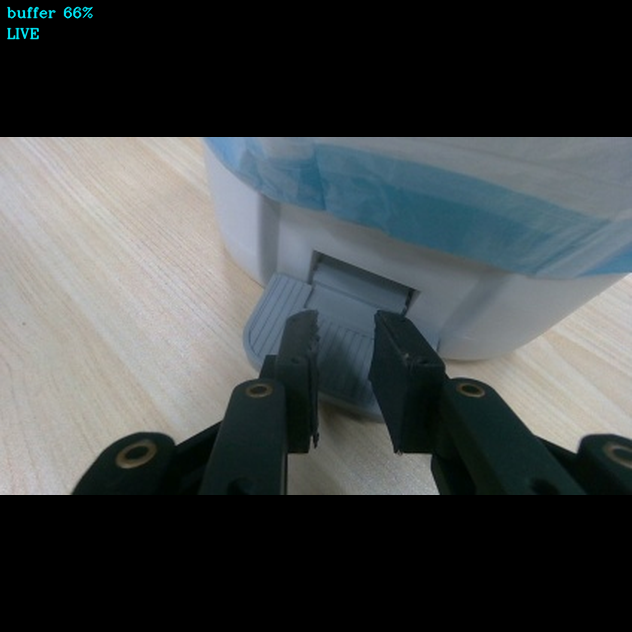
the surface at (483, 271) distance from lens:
94 mm
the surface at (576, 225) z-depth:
62 mm
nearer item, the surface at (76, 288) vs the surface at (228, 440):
the surface at (228, 440)
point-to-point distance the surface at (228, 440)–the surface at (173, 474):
12 mm
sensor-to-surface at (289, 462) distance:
105 mm
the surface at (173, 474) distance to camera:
55 mm
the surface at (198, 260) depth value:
150 mm
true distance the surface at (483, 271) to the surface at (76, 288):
151 mm
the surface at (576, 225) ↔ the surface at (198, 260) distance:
136 mm
